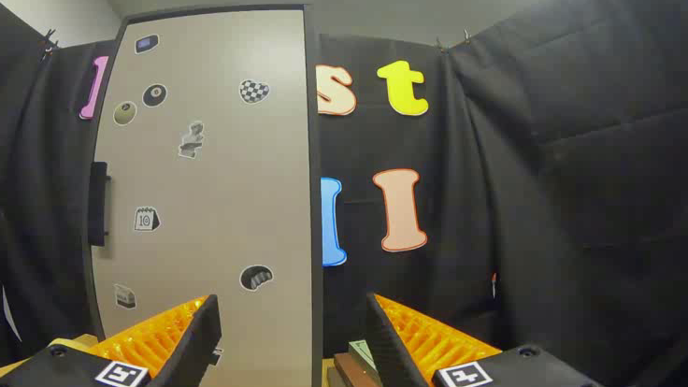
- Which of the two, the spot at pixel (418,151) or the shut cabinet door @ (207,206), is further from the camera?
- the spot at pixel (418,151)
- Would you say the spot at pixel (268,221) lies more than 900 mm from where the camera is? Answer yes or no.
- no
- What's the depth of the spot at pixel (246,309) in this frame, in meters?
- 0.387 m
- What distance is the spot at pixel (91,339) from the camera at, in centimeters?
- 62.1 cm
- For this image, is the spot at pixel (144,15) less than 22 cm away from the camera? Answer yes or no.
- no
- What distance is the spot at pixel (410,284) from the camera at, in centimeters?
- 99.5 cm
